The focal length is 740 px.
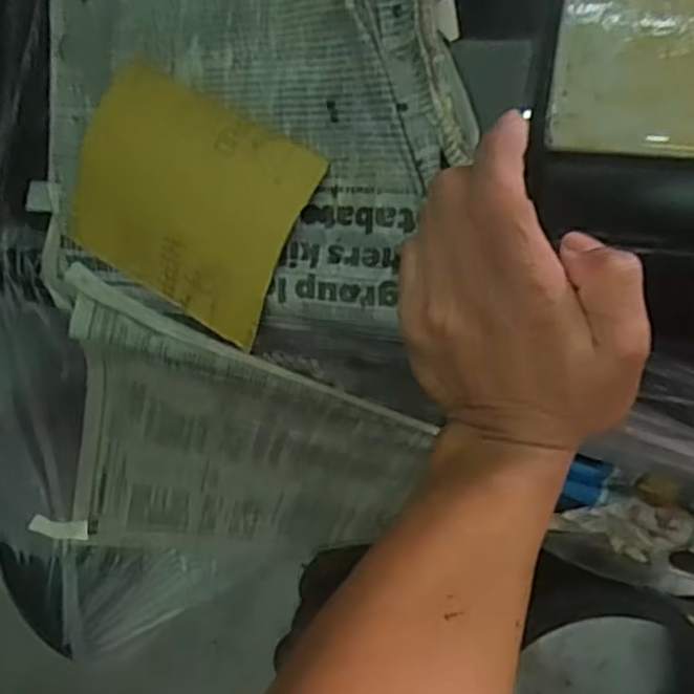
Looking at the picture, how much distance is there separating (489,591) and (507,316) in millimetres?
106

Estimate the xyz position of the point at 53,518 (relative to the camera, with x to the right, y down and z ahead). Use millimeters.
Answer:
(-242, 141, 611)

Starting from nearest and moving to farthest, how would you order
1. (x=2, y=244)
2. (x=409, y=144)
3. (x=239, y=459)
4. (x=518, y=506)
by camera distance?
1. (x=518, y=506)
2. (x=409, y=144)
3. (x=2, y=244)
4. (x=239, y=459)

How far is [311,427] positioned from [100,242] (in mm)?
206

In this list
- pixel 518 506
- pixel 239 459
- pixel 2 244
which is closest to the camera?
pixel 518 506

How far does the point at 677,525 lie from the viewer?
0.437 meters

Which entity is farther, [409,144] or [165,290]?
[165,290]

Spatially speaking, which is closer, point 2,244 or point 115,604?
point 2,244

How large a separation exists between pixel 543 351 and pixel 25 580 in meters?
0.547

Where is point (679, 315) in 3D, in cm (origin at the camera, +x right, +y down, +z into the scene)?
(23.8, -2.3, 53.0)

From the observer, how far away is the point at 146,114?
1.325 ft

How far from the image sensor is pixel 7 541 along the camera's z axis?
639mm

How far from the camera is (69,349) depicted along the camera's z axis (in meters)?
0.537

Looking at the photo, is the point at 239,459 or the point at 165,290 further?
the point at 239,459

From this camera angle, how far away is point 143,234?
1.311 ft

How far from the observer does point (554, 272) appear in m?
0.282

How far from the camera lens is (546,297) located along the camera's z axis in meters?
0.281

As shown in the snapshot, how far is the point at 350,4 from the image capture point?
34.4 centimetres

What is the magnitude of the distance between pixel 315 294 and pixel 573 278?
133 mm

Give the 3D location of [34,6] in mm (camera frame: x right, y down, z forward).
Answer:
(-189, -205, 447)

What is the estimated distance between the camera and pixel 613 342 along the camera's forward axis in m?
0.287

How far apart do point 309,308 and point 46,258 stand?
7.37 inches

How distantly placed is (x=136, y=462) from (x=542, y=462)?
15.67 inches
